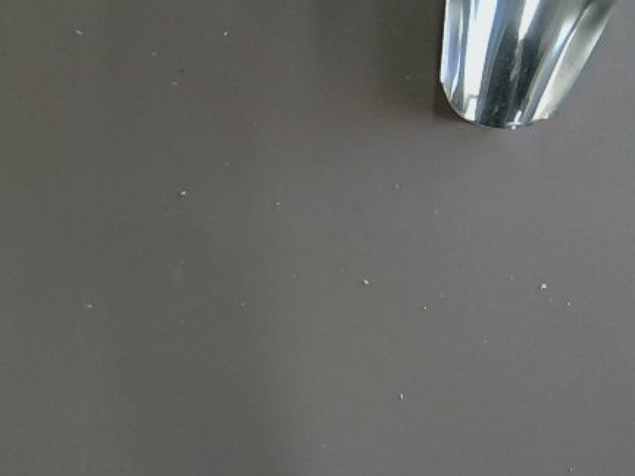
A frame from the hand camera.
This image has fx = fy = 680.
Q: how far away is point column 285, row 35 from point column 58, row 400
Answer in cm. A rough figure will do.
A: 25 cm
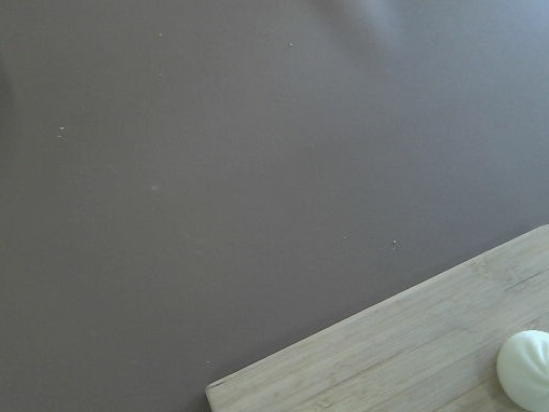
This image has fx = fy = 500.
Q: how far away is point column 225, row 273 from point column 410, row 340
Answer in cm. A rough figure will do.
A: 15 cm
